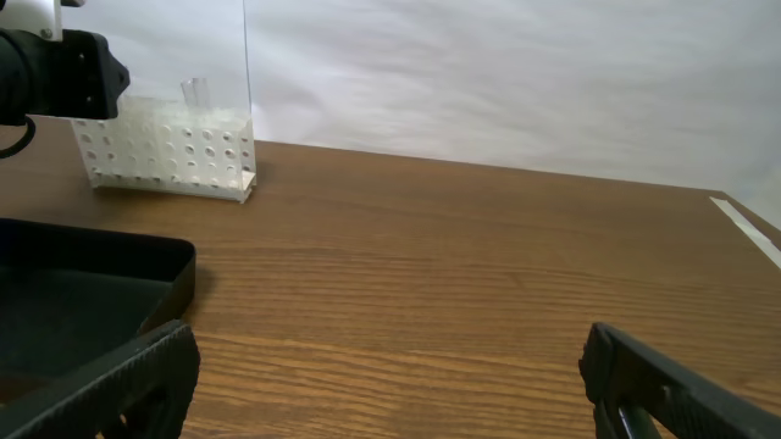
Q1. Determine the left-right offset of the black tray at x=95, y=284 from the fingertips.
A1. left by 250 mm

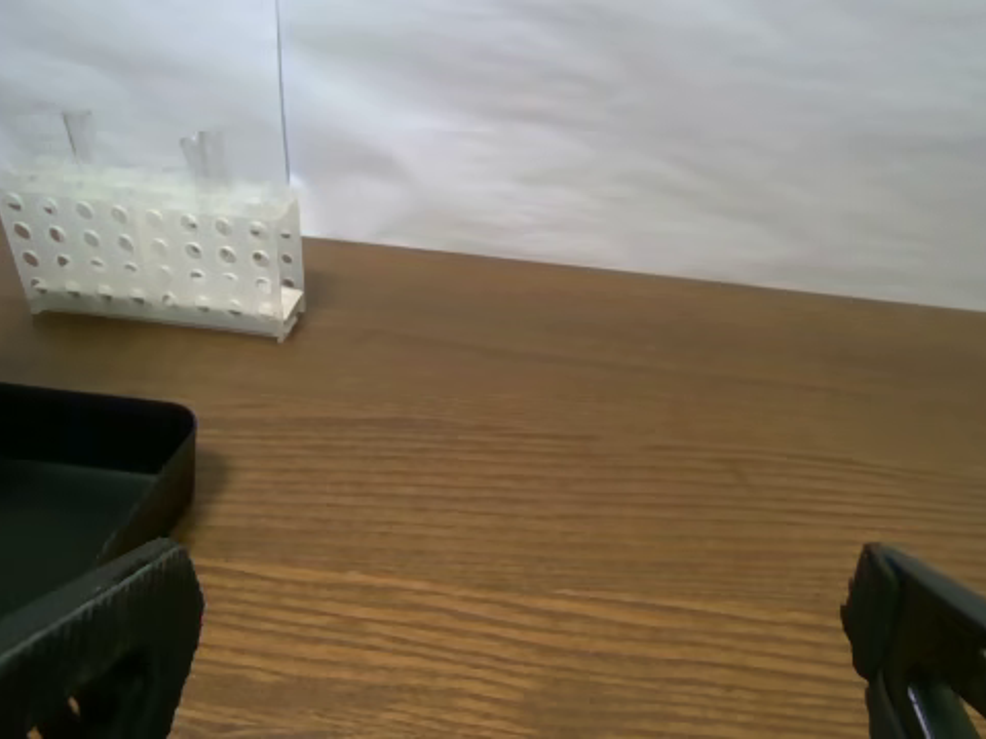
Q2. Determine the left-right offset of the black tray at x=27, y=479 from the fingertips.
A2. left by 250 mm

